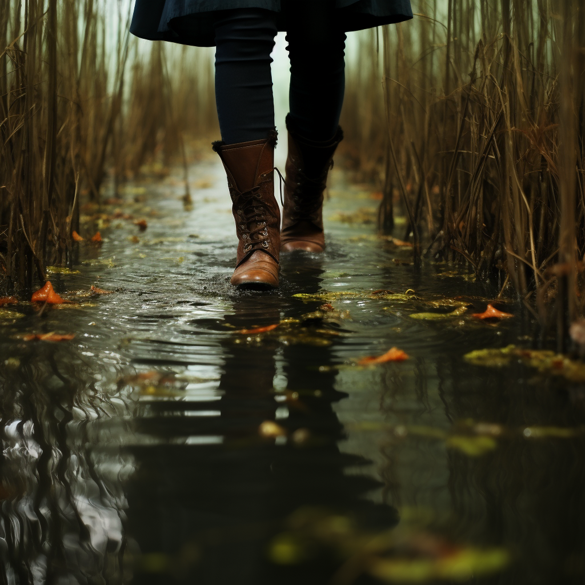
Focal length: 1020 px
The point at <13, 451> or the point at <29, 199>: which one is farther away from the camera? Out of the point at <13, 451> and the point at <29, 199>, the one further from the camera is the point at <29, 199>.
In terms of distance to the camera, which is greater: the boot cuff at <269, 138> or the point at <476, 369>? Of the boot cuff at <269, 138> and the point at <476, 369>, the one sitting further away is the boot cuff at <269, 138>.
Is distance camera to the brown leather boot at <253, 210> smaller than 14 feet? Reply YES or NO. YES
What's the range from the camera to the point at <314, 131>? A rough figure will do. From the viewpoint of this photo, the point at <314, 131> is 7 feet away.
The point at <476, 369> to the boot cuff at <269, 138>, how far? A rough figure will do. The straight-line distance between the point at <476, 369> and the boot cuff at <269, 138> is 2 feet.
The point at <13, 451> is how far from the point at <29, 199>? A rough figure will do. The distance from the point at <29, 199> to the point at <13, 451> is 2 feet.
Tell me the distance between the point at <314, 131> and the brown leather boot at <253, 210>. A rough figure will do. Measured point to point, the point at <314, 131> and the brown leather boot at <253, 210> are 1 foot apart.
